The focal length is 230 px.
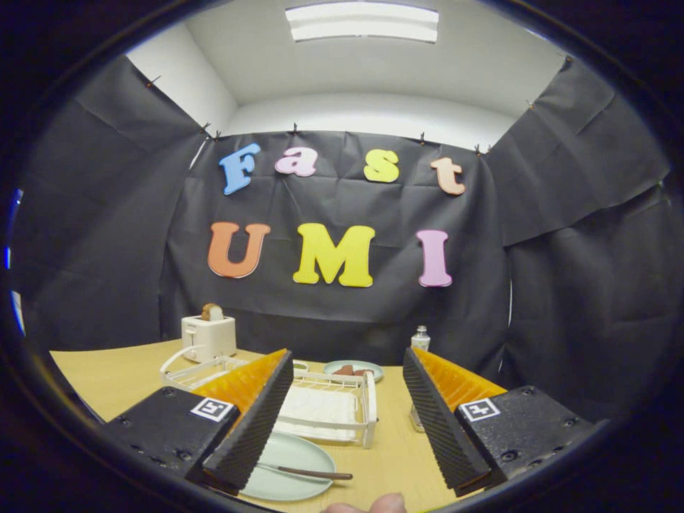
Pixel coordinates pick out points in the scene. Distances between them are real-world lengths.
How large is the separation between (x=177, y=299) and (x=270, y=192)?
79.9cm

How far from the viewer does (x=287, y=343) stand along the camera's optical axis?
91.9cm

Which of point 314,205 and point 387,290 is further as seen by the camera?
point 314,205

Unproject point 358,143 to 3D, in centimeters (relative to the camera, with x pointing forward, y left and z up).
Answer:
(122.9, -9.4, 78.3)

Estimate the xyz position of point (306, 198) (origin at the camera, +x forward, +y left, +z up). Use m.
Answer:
(1.109, 0.181, 0.333)

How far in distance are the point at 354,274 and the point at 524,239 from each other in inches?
33.69

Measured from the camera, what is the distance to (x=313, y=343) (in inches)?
36.24

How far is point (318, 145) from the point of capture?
121.2 centimetres

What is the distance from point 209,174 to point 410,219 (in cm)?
118.9

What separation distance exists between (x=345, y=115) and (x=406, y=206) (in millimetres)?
1134

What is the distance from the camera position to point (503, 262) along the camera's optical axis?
0.97m

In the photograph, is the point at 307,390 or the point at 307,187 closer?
the point at 307,390

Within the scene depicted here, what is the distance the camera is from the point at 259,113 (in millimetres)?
1651

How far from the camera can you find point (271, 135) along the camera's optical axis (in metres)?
1.23

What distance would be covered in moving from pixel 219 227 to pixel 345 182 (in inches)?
27.81

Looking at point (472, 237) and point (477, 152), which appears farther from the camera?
point (477, 152)

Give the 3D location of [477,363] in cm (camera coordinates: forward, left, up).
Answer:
(86.0, -65.6, -60.1)

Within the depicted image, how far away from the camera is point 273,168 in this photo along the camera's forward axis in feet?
3.78

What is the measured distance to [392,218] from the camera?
1.10 metres

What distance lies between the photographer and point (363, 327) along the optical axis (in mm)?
941

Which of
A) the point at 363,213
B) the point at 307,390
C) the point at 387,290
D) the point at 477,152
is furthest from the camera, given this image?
the point at 477,152

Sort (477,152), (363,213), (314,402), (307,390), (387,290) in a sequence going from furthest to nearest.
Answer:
(477,152) → (363,213) → (387,290) → (307,390) → (314,402)

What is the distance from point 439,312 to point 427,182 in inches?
31.20
